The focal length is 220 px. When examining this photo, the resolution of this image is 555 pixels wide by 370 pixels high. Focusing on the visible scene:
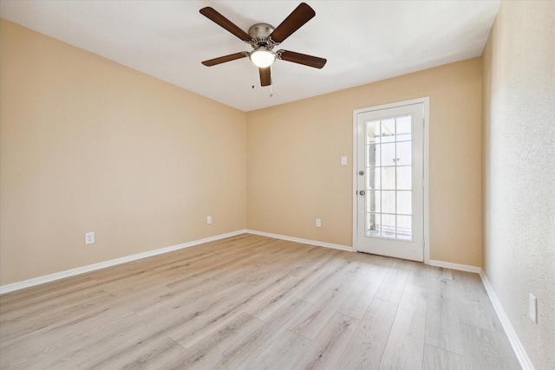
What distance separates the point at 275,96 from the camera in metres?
3.73

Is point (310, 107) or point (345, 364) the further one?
point (310, 107)

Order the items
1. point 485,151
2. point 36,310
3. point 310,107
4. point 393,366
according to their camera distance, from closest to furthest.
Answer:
point 393,366 < point 36,310 < point 485,151 < point 310,107

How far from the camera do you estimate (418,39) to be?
2230mm

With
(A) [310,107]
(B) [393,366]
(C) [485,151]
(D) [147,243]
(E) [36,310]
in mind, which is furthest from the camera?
(A) [310,107]

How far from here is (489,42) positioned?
7.06ft

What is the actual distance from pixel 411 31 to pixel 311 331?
2.74 meters

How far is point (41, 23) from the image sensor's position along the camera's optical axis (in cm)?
206

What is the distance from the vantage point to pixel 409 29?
2096 mm

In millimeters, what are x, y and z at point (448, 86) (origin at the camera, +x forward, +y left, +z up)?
(2664, -2048, 1182)

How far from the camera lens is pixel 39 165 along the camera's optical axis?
7.22 ft

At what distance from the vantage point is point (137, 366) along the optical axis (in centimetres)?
122

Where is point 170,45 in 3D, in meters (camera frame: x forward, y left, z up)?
(2.37, 1.14, 1.48)

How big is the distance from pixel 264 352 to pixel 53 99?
10.0 ft

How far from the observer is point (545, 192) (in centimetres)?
107

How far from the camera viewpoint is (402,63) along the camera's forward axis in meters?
2.68

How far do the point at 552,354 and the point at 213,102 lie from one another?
434cm

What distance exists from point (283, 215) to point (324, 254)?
3.74 ft

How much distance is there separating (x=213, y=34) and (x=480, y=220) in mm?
3455

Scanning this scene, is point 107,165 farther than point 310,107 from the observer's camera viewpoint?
No

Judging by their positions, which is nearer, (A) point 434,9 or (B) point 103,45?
(A) point 434,9

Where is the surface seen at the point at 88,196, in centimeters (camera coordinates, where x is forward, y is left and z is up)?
(253, 214, -13)

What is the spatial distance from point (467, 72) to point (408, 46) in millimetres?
869
